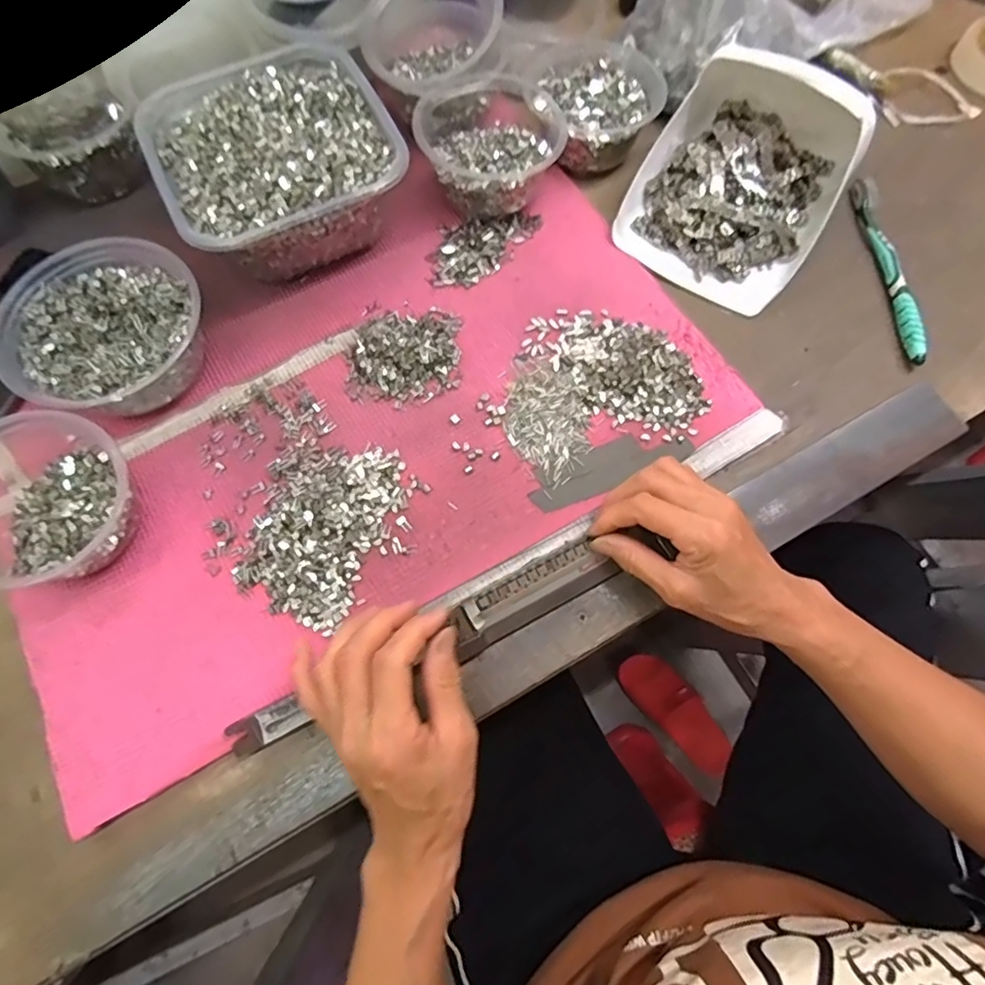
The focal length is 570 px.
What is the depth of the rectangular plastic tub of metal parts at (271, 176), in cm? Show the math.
Edges: (167, 209), (391, 116)
Real span across the line of sight ≈ 19.4 cm
Apparent span = √((391 − 167)² + (209 − 116)²) = 243 px
Distance = focal length × real span ÷ apparent span = 570 × 19.4 ÷ 243 = 45.5 cm
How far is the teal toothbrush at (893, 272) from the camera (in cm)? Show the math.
Edges: (857, 178), (922, 364)
Real span across the line of sight ≈ 16.1 cm
Apparent span = √((922 − 857)² + (364 − 178)²) = 197 px
Distance = focal length × real span ÷ apparent span = 570 × 16.1 ÷ 197 = 46.6 cm
